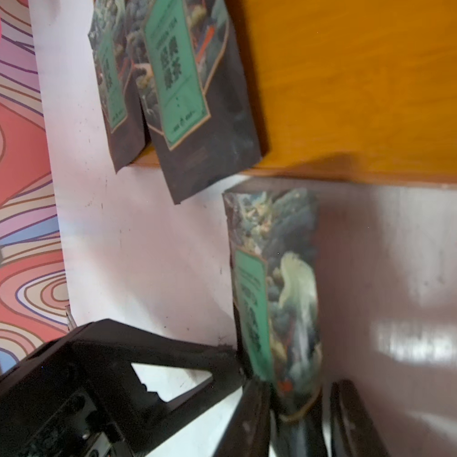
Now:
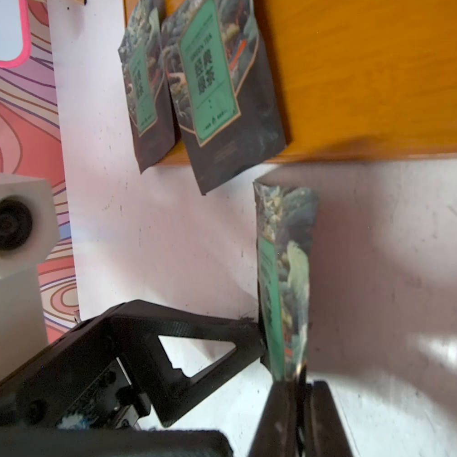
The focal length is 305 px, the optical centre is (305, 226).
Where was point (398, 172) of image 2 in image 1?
[396, 197]
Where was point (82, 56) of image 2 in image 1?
[60, 41]
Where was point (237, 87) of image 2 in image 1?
[205, 84]
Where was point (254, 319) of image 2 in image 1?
[233, 346]
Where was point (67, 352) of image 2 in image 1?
[13, 392]
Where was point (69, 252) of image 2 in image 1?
[58, 246]
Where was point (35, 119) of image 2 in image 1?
[17, 107]
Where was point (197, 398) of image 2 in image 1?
[173, 428]
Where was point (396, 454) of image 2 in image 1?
out of view
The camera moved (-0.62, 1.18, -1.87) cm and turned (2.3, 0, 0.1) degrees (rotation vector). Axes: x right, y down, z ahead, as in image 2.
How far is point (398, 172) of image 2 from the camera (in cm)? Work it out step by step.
Same point in image 1: (396, 197)
Lens distortion: small
With the camera's turn undone = (396, 197) rotated by (-2.3, 0, -0.1) degrees = (396, 209)
Parallax in y = 209 − 172 = 37 px
Pixels from centre = 209 − 226 = -17 px
Depth = (focal length × move down − pixels from centre × move ahead) ÷ parallax = (305 × 1.18 − (-17) × (-1.87)) ÷ 37 = (359.9 − 31.79) ÷ 37 = 328.11 ÷ 37 = 8.9 cm
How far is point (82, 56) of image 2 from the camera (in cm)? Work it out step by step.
Same point in image 1: (60, 41)
Lens distortion: small, but non-square pixels can throw off triangulation
Depth ≈ 35.8 cm
